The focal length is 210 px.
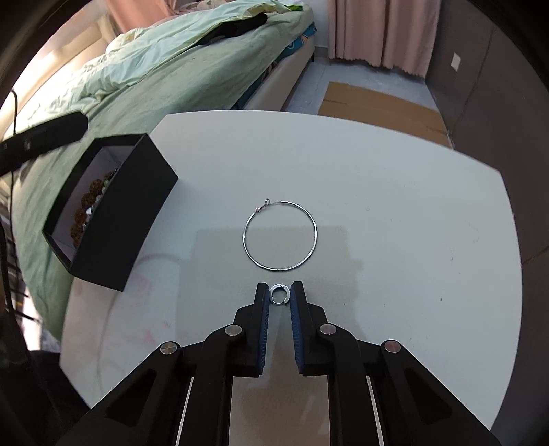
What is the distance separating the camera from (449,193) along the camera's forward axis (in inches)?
5.30

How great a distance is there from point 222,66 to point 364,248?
43.2cm

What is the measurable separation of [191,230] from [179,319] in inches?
2.64

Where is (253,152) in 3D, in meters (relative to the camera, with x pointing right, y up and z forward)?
(-0.021, 0.073, 0.174)

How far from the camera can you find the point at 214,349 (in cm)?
6.4

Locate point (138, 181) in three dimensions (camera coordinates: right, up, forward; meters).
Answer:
(-0.104, 0.041, 0.130)

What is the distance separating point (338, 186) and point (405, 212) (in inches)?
2.16

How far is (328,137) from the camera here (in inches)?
6.74

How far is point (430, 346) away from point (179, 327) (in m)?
0.168

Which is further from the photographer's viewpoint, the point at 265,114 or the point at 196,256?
the point at 265,114

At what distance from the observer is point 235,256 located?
14.0cm

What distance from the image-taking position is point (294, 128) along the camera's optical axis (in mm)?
180

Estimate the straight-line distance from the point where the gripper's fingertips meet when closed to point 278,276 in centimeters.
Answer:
1.1

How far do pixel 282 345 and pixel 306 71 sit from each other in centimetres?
143.2

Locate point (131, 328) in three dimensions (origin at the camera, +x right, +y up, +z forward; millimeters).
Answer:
(-114, -72, 125)

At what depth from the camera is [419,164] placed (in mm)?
149

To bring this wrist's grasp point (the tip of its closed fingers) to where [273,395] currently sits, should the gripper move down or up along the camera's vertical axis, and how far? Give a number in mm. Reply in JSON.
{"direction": "down", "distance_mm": 60}

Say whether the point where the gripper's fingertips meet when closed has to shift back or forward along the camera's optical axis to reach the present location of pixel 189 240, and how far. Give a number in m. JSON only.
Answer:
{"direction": "forward", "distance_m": 0.019}

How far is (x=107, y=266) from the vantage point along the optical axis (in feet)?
0.385

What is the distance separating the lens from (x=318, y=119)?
0.599 feet

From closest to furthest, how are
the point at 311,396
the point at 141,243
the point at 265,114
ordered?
the point at 311,396
the point at 141,243
the point at 265,114

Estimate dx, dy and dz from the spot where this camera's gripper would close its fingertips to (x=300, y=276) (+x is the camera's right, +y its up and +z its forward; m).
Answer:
(0.013, 0.012, 0.000)

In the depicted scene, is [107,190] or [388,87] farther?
[388,87]

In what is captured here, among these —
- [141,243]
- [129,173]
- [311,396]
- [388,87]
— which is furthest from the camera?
[388,87]

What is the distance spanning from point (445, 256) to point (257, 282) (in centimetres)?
13.7

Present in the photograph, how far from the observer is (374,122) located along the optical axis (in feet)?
2.514

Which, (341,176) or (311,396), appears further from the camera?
(341,176)
